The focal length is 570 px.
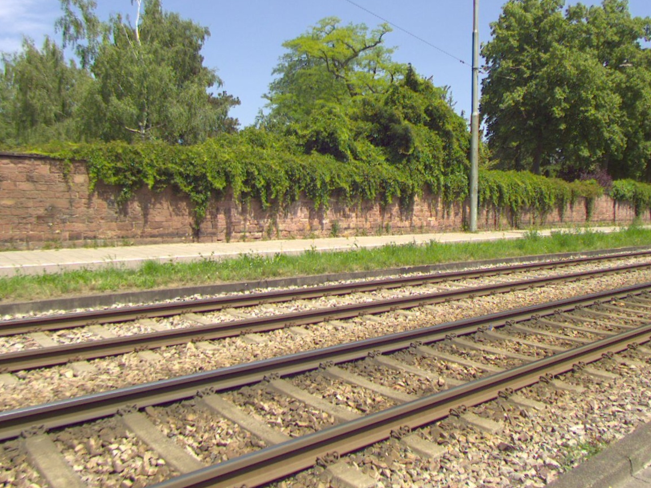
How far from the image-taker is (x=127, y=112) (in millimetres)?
27857

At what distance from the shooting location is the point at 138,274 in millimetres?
9038

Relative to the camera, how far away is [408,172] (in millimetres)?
21007

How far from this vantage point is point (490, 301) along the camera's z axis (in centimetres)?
912

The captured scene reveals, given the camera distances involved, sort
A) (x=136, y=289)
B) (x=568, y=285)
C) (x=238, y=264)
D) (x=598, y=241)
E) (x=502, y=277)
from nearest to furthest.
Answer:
(x=136, y=289), (x=238, y=264), (x=568, y=285), (x=502, y=277), (x=598, y=241)

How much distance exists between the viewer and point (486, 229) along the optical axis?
83.7 feet

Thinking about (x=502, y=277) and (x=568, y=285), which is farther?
(x=502, y=277)

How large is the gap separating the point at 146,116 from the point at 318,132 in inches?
566

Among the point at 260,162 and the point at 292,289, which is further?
the point at 260,162

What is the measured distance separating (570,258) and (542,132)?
25056 mm

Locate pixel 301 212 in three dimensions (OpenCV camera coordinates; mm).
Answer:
(-757, -971, 17901)

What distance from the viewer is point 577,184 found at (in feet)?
103

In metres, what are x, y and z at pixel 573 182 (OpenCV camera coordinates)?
(13.77, -3.29, 31.69)

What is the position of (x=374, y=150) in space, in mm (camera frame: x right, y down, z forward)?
(1777, -3287, 20637)

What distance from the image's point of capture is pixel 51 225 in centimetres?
1290

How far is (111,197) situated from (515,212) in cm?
1965

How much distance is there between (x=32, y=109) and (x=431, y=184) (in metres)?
31.6

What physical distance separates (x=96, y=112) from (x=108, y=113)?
3.72ft

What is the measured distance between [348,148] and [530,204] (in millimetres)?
13259

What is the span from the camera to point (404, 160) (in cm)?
2114

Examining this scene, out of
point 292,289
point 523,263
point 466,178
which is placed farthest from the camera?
point 466,178

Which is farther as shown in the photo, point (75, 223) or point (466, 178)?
point (466, 178)

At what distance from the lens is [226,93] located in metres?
56.6
